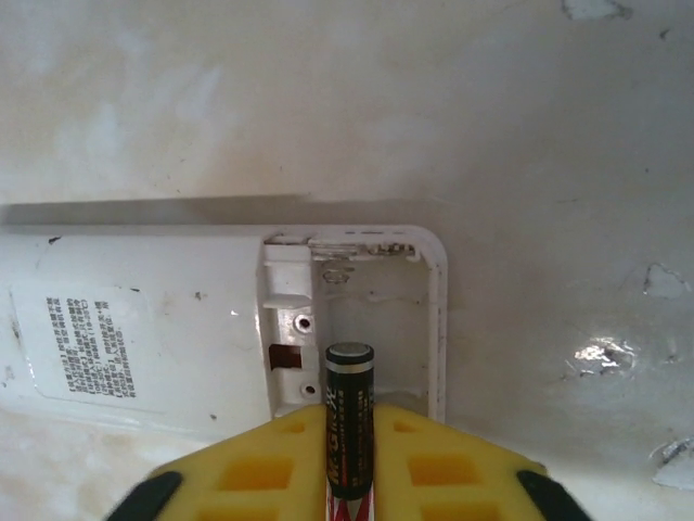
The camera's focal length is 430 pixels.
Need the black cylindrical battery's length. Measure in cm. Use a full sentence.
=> The true length of the black cylindrical battery, not its pixel size, is 3.1 cm.
